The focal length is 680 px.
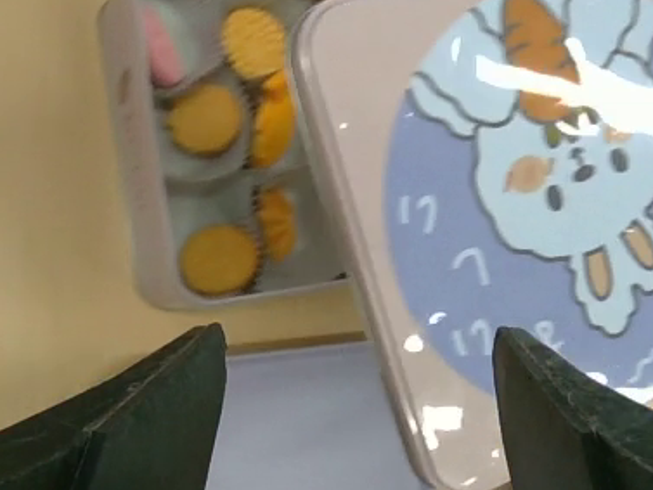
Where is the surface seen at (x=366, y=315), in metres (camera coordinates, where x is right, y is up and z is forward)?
(0.014, -0.024, 0.226)

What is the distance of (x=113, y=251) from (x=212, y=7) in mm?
150

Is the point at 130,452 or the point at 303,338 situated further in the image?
the point at 303,338

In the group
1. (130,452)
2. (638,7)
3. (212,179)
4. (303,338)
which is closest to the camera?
(130,452)

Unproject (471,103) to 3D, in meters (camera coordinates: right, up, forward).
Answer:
(0.051, 0.049, 0.233)

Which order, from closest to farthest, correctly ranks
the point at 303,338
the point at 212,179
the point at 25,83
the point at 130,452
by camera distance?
the point at 130,452 → the point at 25,83 → the point at 212,179 → the point at 303,338

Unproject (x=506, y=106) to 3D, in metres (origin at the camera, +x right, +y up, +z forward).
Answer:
(0.064, 0.049, 0.237)

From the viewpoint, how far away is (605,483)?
0.086 metres

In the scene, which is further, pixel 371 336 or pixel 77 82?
pixel 77 82

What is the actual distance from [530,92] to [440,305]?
3.32 inches

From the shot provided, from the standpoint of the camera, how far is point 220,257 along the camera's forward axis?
38.6 centimetres

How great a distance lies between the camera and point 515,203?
0.235 metres

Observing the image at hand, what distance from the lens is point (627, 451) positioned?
8.1 centimetres

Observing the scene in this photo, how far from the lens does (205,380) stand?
0.455 ft

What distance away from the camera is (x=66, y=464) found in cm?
8.9

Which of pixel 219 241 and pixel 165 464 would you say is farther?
pixel 219 241

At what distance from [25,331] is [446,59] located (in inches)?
9.71

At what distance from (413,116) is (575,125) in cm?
6.7

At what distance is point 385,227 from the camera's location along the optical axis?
0.728 feet

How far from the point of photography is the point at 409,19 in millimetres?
226

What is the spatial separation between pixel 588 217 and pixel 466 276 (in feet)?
0.180

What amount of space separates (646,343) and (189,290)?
233 millimetres

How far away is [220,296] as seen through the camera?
1.249ft
